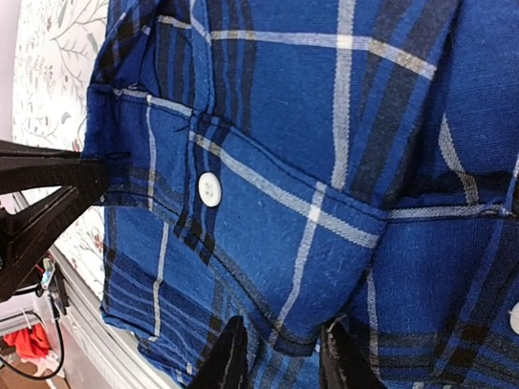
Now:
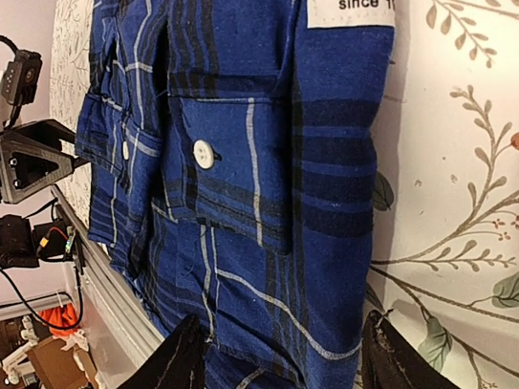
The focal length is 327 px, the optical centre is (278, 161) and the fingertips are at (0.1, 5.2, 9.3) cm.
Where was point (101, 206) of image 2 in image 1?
[132, 287]
